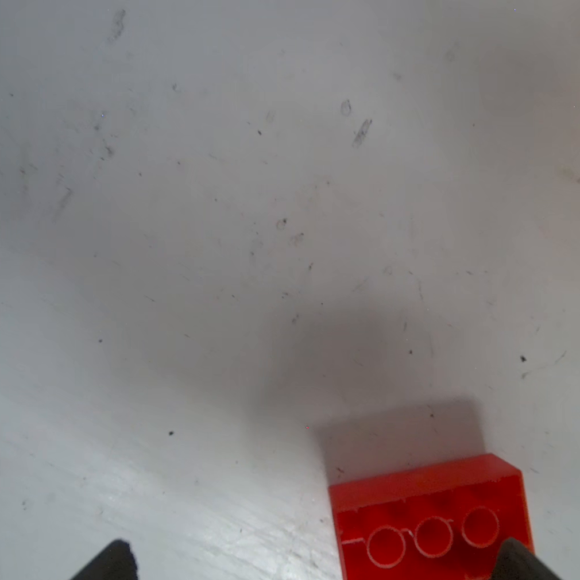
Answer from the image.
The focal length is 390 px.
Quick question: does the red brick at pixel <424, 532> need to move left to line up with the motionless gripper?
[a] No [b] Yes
b
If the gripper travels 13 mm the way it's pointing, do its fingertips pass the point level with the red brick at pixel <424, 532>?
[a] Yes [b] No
b
